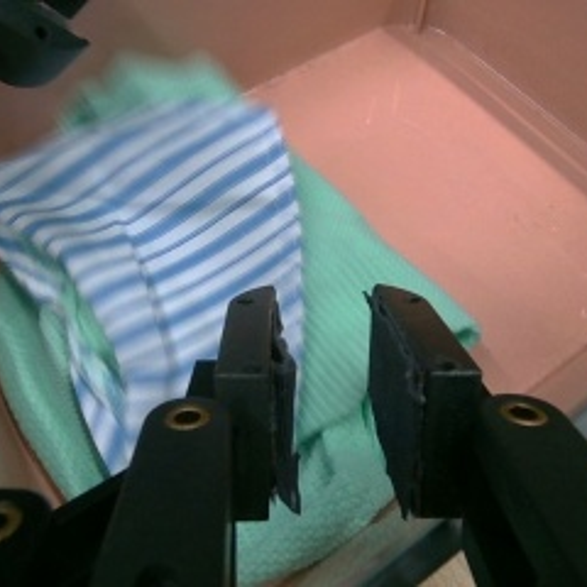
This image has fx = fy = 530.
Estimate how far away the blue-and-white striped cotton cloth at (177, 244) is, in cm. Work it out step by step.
Physical span ≈ 9.0 cm
Edge pixels: (58, 314), (292, 177)
Apparent span = sqrt((292 - 58)^2 + (314 - 177)^2) = 271 px
Depth = focal length * physical span / apparent span = 530 * 9.0 / 271 = 17.6 cm
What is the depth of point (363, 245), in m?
0.179
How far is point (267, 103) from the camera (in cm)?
24.2
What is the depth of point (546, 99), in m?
0.231
